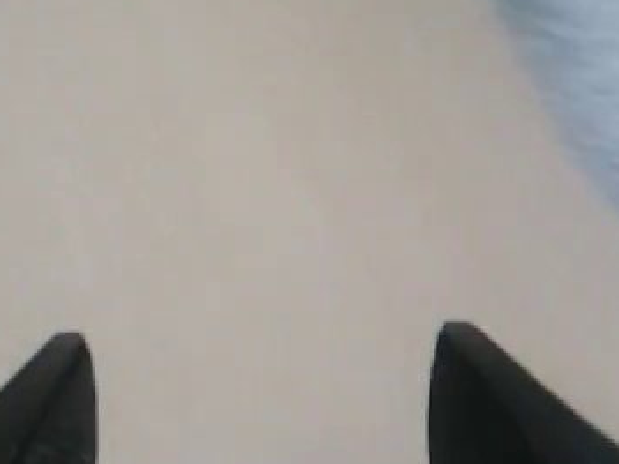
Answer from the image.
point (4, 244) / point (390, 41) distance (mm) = 108
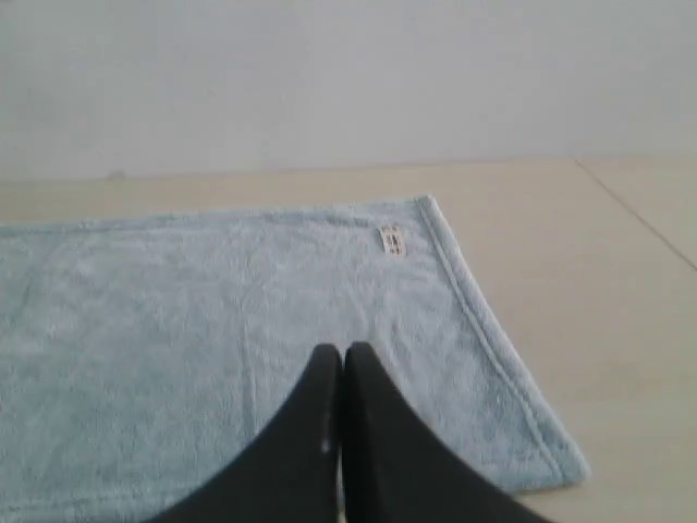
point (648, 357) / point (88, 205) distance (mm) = 474
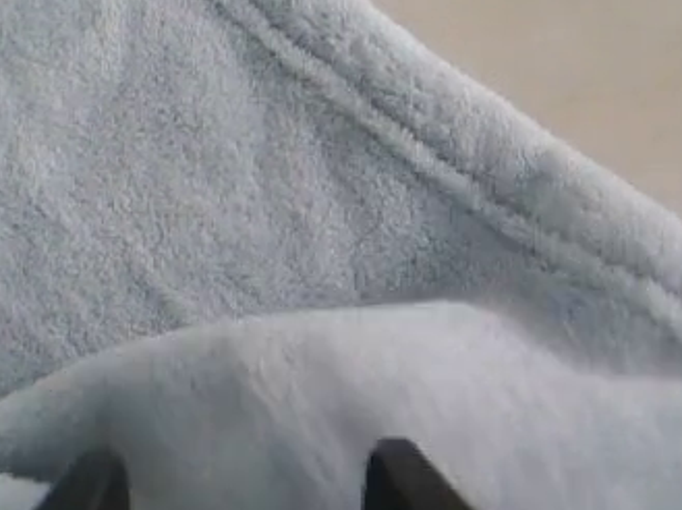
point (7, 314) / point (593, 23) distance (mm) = 140
